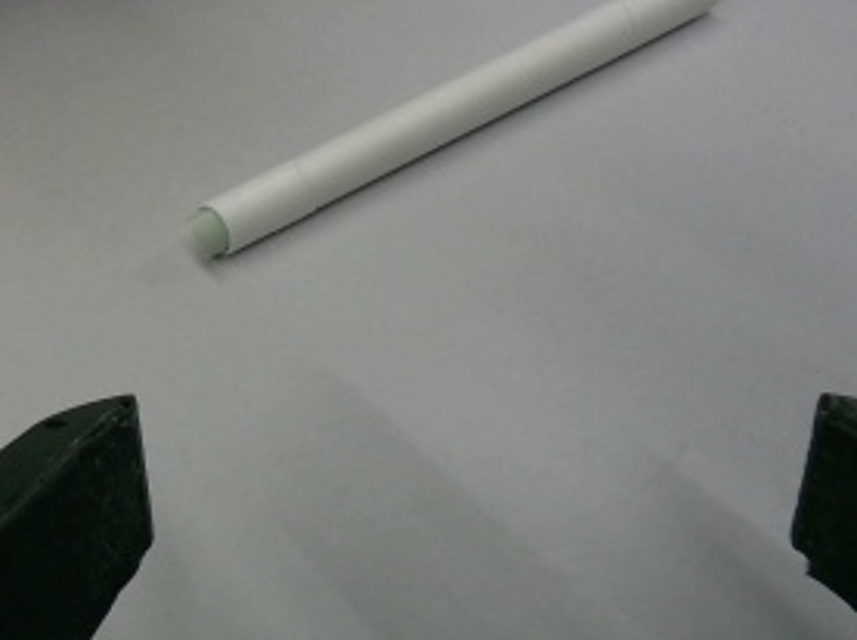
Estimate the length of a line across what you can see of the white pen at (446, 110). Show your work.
Real size ≈ 1.2 cm
Edge pixels: (436, 90), (459, 137)
Size in the image = √((459 - 436)² + (137 - 90)²) = 52 px
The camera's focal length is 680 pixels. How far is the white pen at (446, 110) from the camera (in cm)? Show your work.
Distance = focal length · real size / size in the image = 680 · 1.2 / 52 = 15.7 cm
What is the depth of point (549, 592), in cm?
11.2
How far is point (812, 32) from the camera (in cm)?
16.6
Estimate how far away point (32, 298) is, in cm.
15.6
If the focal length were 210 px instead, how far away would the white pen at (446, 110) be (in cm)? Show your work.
Distance = focal length · real size / size in the image = 210 · 1.2 / 52 = 4.8 cm
